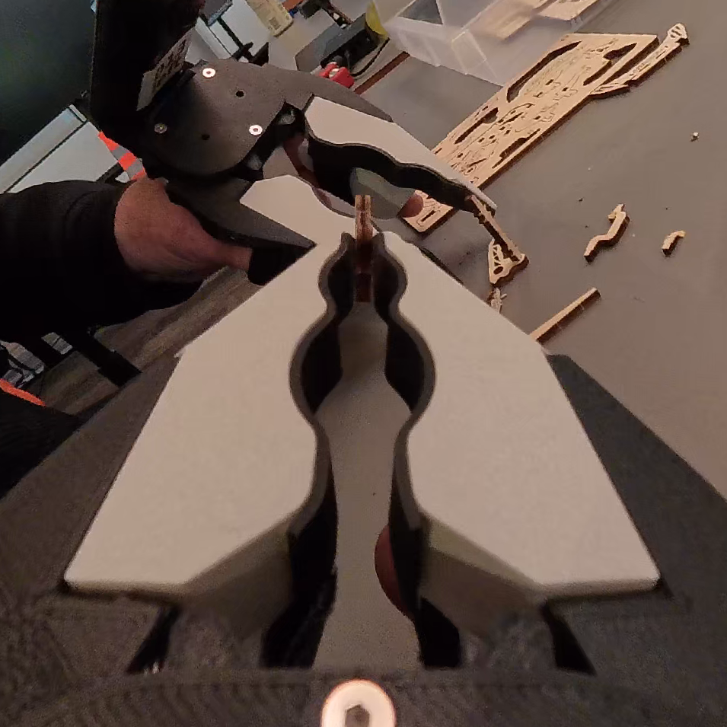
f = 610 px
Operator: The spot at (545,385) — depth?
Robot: 90 millimeters
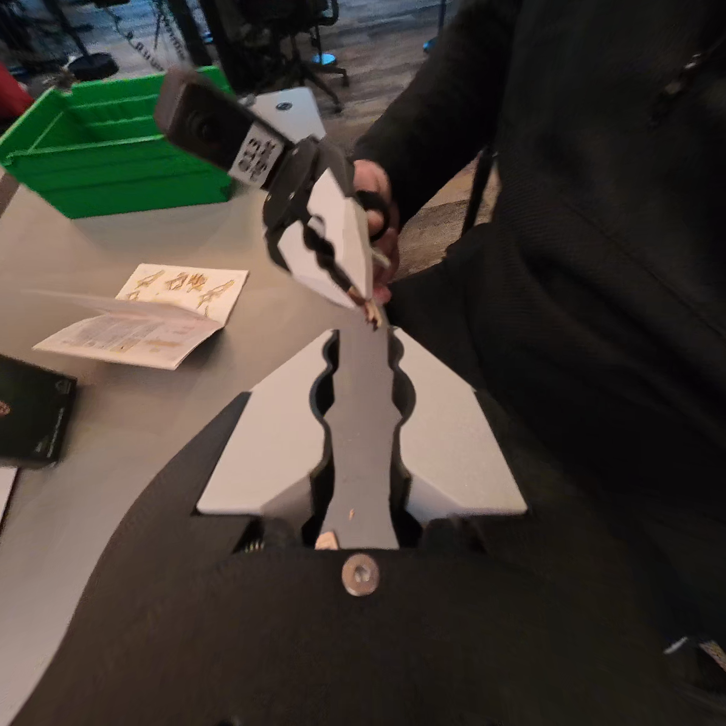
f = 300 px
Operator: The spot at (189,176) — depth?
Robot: 441 millimeters
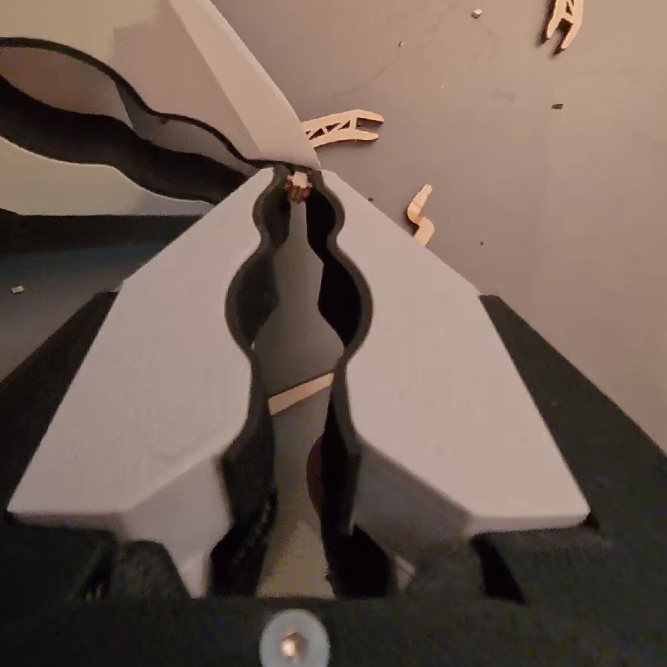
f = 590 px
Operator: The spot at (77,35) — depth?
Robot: 95 millimeters
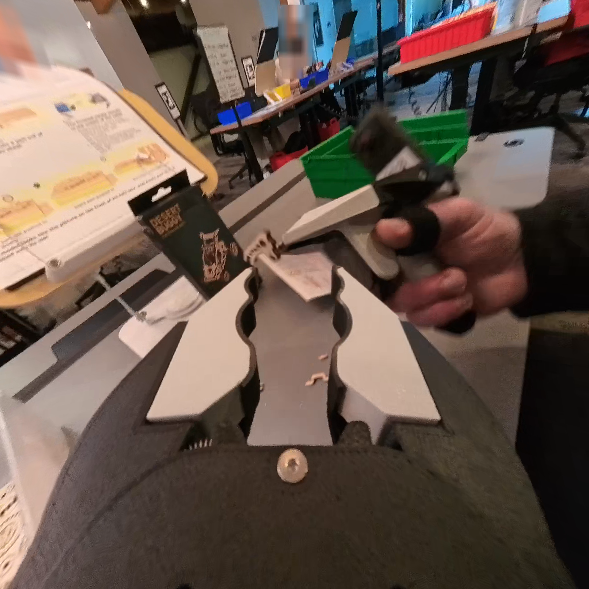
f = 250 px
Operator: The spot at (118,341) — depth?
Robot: 439 millimeters
